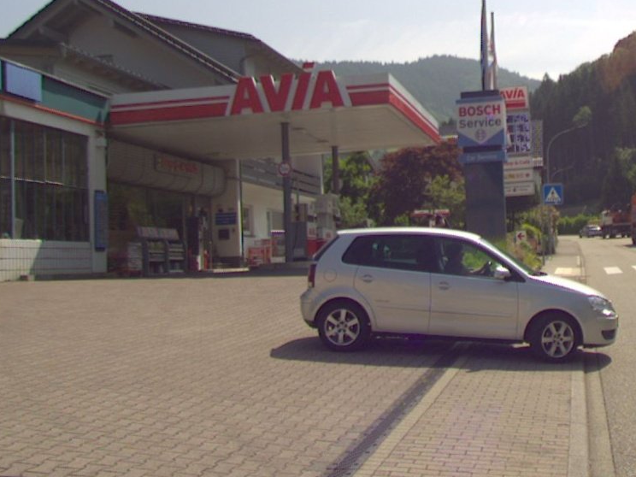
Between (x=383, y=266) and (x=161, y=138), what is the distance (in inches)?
681

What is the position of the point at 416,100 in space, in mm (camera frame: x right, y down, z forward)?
(3005, -4047, 25496)

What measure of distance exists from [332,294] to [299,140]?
1779cm

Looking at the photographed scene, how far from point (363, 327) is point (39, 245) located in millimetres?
13405

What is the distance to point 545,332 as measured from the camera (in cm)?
943

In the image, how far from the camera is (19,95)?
2059 centimetres

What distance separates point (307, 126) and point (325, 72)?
2902 millimetres

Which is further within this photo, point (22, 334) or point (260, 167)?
point (260, 167)

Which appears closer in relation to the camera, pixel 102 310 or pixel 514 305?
pixel 514 305

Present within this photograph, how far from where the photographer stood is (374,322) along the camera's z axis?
993 centimetres

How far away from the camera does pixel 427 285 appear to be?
382 inches

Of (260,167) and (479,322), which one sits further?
(260,167)

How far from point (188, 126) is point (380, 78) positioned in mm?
5857

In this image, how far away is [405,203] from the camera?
202 ft

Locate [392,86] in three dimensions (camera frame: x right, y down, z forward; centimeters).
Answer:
(201, -388, 2223)

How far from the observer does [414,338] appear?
32.5 ft

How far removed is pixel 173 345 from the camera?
1022cm

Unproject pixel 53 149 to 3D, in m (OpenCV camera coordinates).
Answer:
(-7.02, -2.37, 24.41)

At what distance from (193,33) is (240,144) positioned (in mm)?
8082

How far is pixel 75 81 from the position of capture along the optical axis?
84.4ft

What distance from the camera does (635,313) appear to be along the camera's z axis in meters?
14.4

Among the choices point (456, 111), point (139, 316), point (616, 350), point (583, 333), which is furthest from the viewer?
point (456, 111)

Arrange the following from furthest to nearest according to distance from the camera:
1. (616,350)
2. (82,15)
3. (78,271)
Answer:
(82,15)
(78,271)
(616,350)
